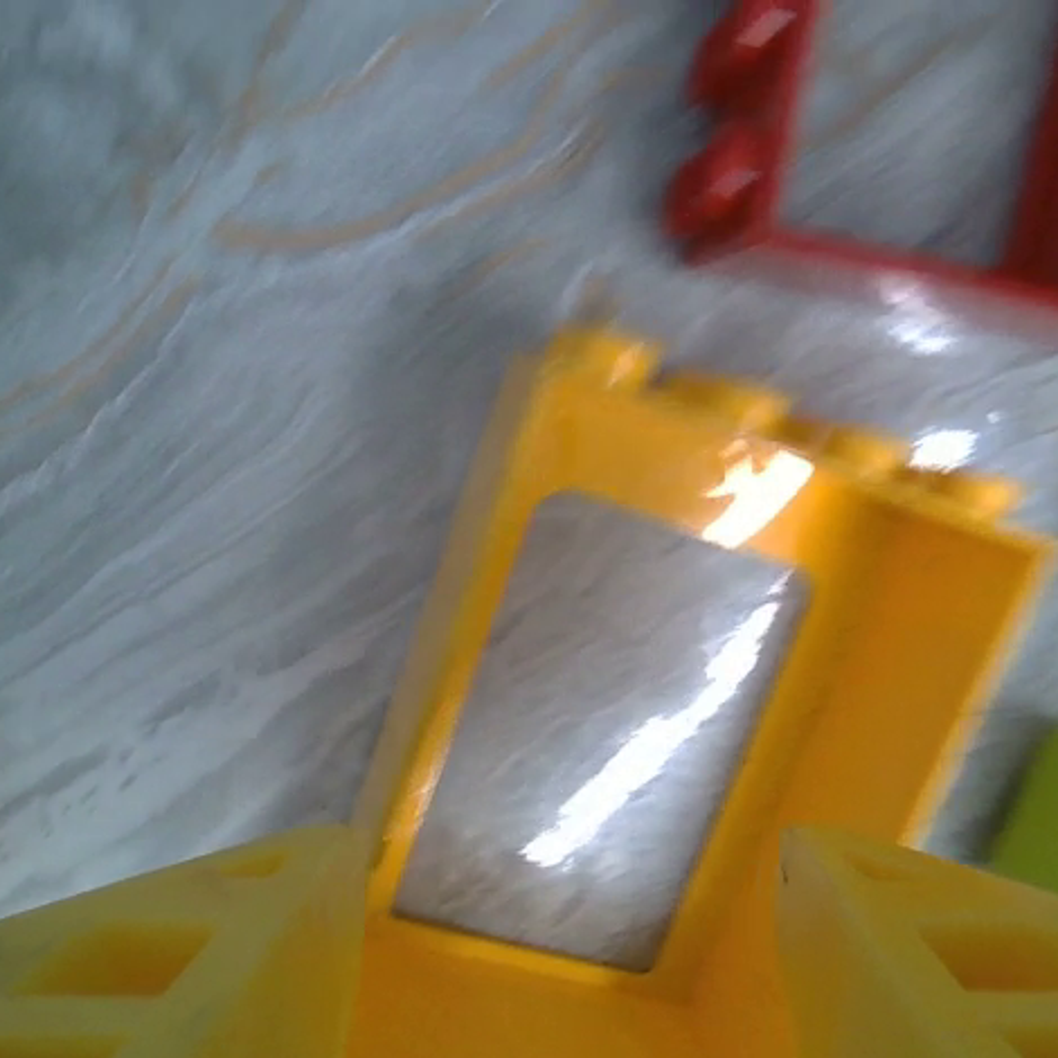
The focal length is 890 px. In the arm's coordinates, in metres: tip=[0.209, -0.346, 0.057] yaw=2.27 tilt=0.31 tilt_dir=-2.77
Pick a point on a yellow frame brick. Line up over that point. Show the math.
Yellow frame brick: pixel (906, 653)
Where the gripper would land: (540, 733)
Error right in the image ≈ 0.048 m
Error up in the image ≈ 0.016 m
Image right, in the arm's axes = (cos(yaw), sin(yaw)) = (cos(2.27), sin(2.27)) = (-0.644, 0.765)
Image up, in the arm's axes = (-sin(yaw), cos(yaw)) = (-0.765, -0.644)
Move = error right · image right + error up · image up = 0.048 · (-0.644, 0.765) + 0.016 · (-0.765, -0.644) = (-0.043, 0.026) m
New position = tip + move = (0.209, -0.346) + (-0.043, 0.026) = (0.166, -0.320) m
Distance to move = √((-0.043)² + 0.026²) = 0.050 m
Lined up before moving (within 0.02 m)? 0.050 ≥ 0.02, so no
